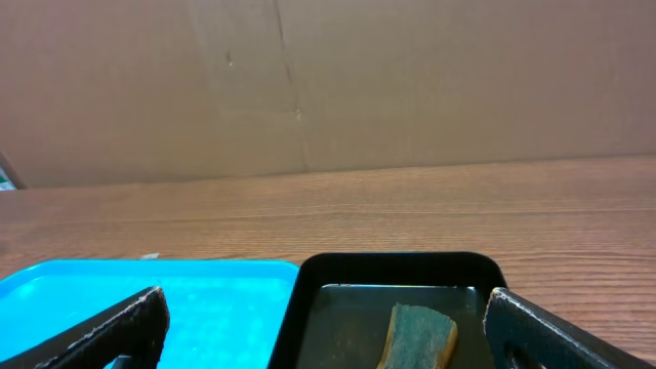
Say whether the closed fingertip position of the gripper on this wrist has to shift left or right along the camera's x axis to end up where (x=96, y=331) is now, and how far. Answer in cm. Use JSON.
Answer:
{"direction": "left", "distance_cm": 4.6}

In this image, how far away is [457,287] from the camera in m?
0.329

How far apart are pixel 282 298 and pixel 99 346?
11.67 inches

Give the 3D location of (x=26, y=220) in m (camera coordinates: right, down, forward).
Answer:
(-0.573, 0.072, 0.631)

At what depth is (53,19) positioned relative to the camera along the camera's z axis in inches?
23.76

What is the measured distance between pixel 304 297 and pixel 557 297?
0.778 feet

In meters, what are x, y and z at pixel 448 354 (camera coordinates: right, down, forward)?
(0.094, 0.130, 0.251)

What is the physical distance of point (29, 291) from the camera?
1.386 ft

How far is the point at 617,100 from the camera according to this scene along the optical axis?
1.695 ft

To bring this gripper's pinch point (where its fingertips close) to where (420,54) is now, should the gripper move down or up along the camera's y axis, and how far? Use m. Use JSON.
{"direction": "up", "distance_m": 0.240}

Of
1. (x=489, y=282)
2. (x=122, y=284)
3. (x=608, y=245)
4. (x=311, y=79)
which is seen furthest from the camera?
(x=311, y=79)

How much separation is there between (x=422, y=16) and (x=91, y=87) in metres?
0.637

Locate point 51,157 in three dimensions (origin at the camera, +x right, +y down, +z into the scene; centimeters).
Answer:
(-63.9, -6.1, 77.0)

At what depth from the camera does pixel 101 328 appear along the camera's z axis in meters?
0.069

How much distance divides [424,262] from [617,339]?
15.7 centimetres

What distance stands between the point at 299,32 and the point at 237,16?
0.107 metres

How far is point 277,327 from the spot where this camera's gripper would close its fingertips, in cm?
24.9

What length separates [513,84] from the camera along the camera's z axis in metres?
0.529

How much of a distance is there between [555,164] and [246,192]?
53.7 cm

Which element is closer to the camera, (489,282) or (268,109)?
(489,282)

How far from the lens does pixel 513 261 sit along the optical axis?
0.359 metres

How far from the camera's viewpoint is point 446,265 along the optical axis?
0.323 metres

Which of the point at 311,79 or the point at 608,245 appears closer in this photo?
the point at 608,245

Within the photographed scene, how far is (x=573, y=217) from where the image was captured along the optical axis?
414mm

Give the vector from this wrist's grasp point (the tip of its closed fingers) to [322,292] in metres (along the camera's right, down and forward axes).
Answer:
(-0.003, 0.080, 0.254)

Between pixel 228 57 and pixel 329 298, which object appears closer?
pixel 329 298

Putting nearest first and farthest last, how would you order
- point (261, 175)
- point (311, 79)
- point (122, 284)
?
point (122, 284), point (311, 79), point (261, 175)
